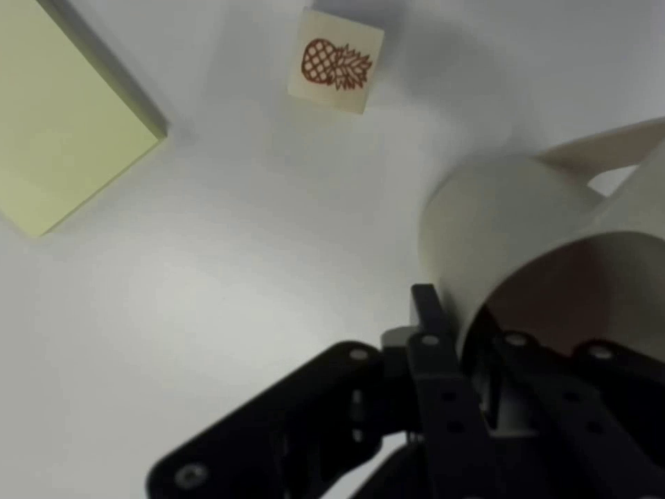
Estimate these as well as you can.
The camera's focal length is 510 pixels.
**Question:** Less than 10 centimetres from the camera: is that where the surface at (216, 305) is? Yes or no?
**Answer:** No.

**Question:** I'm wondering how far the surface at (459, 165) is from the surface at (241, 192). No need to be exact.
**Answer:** 10 centimetres.

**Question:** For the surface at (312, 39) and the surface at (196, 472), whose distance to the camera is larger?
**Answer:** The surface at (312, 39).

